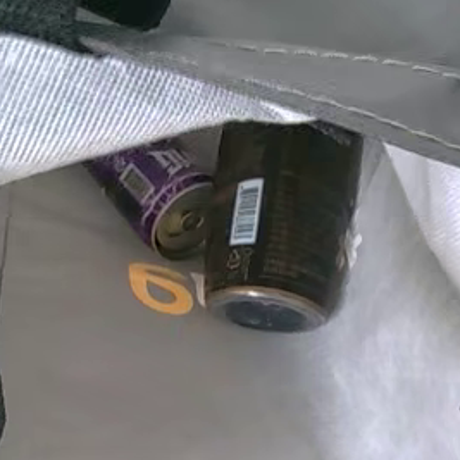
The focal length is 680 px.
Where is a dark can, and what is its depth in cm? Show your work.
Location: (286, 180)
Edges: (209, 216), (349, 234)
Span in pixels = sqrt((349 - 209)^2 + (234 - 216)^2) = 141 px
Actual span: about 7.0 cm
Depth = focal length * actual span / span in pixels = 680 * 7.0 / 141 = 33.8 cm
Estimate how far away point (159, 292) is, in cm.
34.9
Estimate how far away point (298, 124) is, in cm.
34.0
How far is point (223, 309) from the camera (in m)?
0.335
